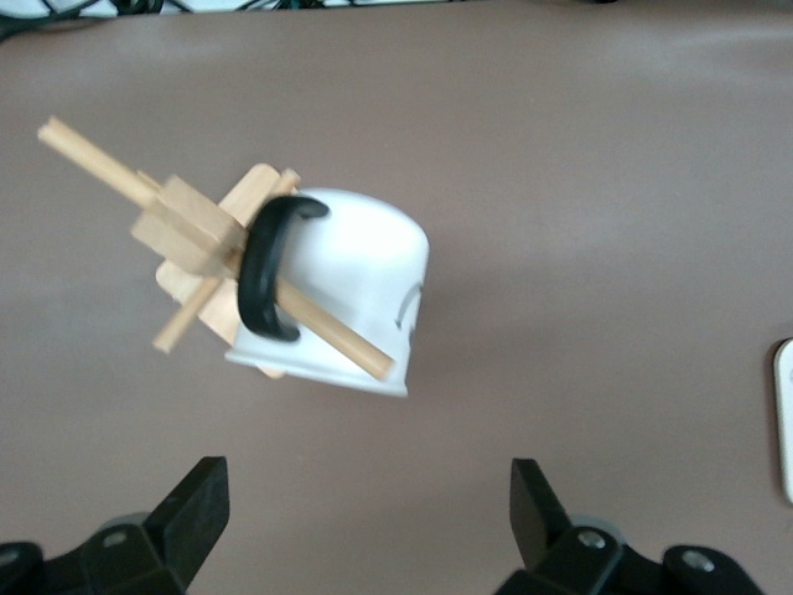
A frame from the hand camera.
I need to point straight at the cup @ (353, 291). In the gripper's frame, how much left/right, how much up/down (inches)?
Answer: left 0.4 inches and up 2.5 inches
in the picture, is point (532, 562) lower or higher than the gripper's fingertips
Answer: lower
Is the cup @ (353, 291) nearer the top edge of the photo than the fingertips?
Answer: yes
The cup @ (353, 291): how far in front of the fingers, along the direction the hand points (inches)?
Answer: 2.2 inches
